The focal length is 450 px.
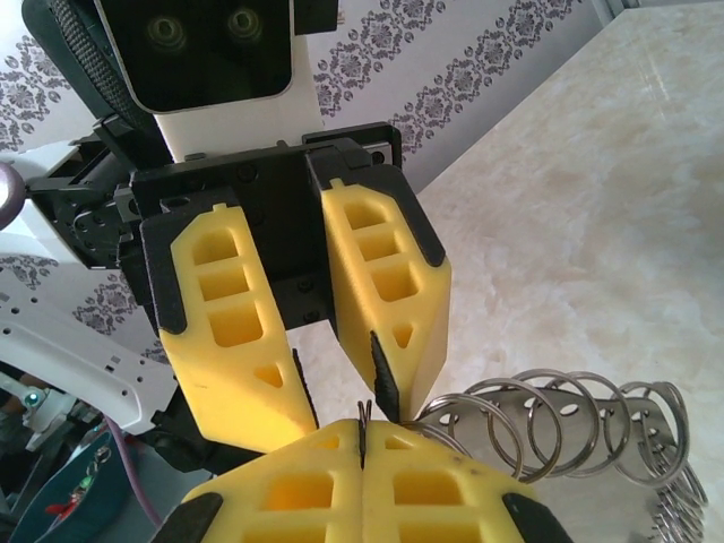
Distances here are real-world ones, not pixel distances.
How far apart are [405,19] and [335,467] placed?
2.285 ft

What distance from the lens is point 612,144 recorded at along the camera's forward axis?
1.551ft

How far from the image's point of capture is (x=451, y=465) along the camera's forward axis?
2.79 inches

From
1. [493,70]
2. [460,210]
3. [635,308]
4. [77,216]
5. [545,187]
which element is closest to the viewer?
[77,216]

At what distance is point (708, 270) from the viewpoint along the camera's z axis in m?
0.318

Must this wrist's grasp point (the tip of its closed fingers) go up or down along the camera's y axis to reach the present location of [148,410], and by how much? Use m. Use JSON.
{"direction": "down", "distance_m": 0.097}

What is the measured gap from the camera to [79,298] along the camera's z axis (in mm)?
727

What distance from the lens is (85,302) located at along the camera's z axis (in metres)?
0.733

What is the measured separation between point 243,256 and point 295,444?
5.0cm

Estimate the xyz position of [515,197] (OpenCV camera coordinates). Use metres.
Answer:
(0.182, -0.094, 0.529)

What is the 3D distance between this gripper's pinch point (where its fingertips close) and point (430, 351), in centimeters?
2.6

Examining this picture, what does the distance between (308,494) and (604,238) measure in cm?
40.6

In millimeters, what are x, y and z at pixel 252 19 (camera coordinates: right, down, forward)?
(-28, -66, 114)

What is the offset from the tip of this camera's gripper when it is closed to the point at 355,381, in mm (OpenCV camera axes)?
(-8, 86, 417)

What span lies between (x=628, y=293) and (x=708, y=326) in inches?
2.45

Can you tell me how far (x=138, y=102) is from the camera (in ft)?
0.405

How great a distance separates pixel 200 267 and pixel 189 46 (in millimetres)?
58

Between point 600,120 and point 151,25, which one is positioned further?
point 600,120

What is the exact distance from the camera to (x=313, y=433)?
8.4 cm

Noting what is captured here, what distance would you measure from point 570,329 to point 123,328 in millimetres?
710

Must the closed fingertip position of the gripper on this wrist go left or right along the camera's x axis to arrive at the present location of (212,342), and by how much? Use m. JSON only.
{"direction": "left", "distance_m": 0.033}

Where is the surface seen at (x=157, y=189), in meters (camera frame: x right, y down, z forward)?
(-0.059, -0.025, 0.129)

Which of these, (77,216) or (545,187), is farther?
(545,187)

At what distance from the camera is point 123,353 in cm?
44.5

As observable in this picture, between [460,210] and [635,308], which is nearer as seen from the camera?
[635,308]

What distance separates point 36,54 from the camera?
571 mm

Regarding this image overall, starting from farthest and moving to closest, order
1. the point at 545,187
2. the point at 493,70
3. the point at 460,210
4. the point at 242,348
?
1. the point at 493,70
2. the point at 460,210
3. the point at 545,187
4. the point at 242,348
